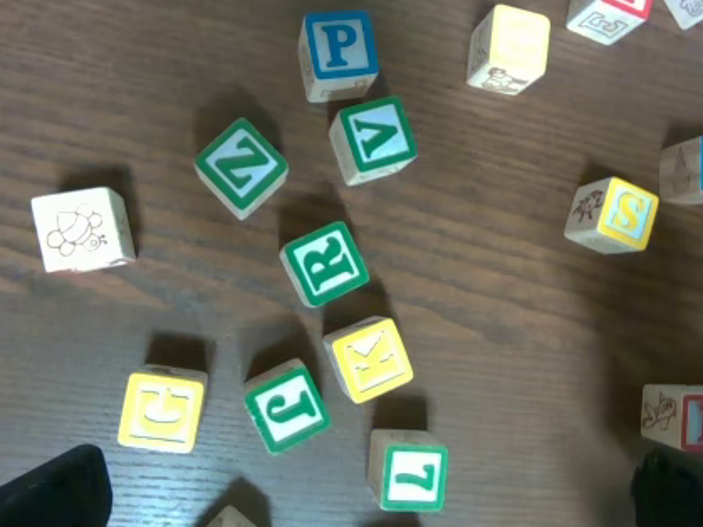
If the gripper was sweeping rightward in the camera view to line up with the yellow block at (165, 391) and stopped now, which describes its error, overshot or stopped short?
=> overshot
In which direction, right or left, would the yellow block at (165, 391) travel across the frame if it were brought toward the middle?
=> right
Which direction, right or left from the camera's perspective, does the dog cube at (510, 36) travel if someone pushes it directly away from the blue-framed wooden cube at (336, 44)?
=> right
From which side should air be blown at the dog cube at (510, 36) to move it toward the photo's middle, right or left?
=> right
With scissors working down from the picture's top, which of the blue-framed wooden cube at (336, 44) or the yellow block at (165, 391) do they reach first?
=> the blue-framed wooden cube
